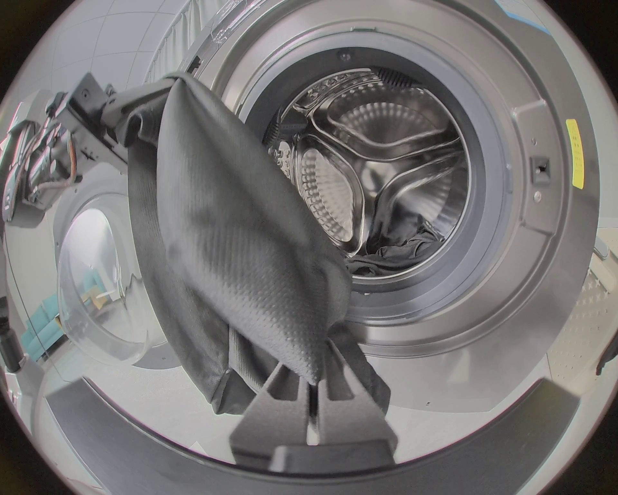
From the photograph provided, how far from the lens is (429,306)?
0.15m

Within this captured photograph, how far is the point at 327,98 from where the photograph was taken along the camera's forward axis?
35.2 centimetres

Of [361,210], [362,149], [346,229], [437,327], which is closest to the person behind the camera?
[437,327]

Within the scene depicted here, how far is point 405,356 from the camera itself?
0.19 meters

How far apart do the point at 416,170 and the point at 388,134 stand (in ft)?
0.34

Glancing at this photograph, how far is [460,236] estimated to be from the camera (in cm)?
14.3

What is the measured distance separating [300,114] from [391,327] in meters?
0.49

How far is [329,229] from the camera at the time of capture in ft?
1.71

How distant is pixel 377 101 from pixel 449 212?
0.32 meters

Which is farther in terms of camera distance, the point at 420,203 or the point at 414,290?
the point at 420,203

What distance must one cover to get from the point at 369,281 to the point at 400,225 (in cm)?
25.3

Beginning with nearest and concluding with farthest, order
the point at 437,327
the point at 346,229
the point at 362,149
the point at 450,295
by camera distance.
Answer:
the point at 450,295, the point at 437,327, the point at 362,149, the point at 346,229

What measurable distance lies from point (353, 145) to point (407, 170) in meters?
0.14

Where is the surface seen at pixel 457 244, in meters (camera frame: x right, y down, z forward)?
(0.163, -0.004, 0.147)

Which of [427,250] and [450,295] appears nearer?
[450,295]

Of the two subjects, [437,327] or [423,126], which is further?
[423,126]

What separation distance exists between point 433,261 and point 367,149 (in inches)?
11.71

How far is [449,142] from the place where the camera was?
0.26 meters

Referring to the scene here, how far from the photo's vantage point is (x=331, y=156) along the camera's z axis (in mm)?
409

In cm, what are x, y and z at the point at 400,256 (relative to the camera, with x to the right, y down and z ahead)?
(22.9, 2.2, 38.7)

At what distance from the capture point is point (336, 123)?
37.2 centimetres

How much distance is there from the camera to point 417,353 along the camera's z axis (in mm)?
177

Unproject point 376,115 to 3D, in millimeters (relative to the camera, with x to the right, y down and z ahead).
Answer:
(160, -317, 320)
